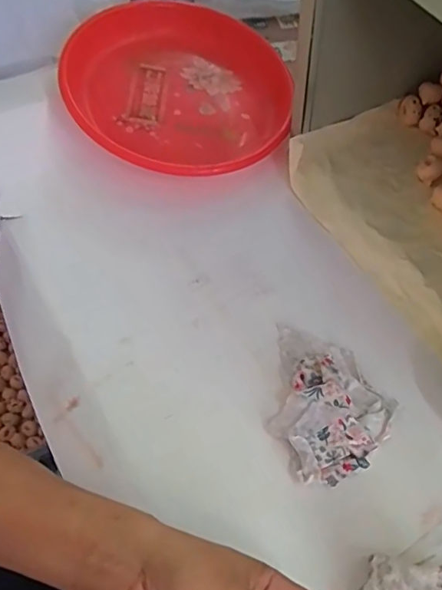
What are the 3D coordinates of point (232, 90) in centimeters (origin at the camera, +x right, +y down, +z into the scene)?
(1.6, -22.7, 58.7)

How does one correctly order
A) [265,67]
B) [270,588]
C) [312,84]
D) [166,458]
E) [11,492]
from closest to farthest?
[270,588] → [11,492] → [166,458] → [312,84] → [265,67]

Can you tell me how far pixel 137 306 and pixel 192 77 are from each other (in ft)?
0.940

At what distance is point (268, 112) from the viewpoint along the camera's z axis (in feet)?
1.931

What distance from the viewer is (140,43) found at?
0.606 metres

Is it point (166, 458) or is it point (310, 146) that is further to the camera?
point (310, 146)

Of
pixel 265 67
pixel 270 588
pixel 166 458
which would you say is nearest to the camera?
pixel 270 588

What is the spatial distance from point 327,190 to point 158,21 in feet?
0.959

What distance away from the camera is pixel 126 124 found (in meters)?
0.550

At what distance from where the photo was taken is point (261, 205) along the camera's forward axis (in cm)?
50.2

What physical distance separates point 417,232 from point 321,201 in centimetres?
9.7

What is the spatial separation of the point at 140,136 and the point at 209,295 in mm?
203

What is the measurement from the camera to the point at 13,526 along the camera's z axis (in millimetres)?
327

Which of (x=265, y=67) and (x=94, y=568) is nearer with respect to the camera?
(x=94, y=568)

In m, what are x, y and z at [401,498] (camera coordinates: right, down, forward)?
(0.133, 0.150, 0.352)

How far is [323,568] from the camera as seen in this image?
334 millimetres

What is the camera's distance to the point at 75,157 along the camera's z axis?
20.69 inches

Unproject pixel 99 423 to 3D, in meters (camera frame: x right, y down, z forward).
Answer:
(-0.092, 0.101, 0.403)

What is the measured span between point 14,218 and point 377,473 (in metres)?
0.404

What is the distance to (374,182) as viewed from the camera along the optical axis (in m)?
0.509

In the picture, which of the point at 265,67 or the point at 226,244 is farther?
the point at 265,67

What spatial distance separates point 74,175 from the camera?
1.706 ft

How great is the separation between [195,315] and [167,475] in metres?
0.137
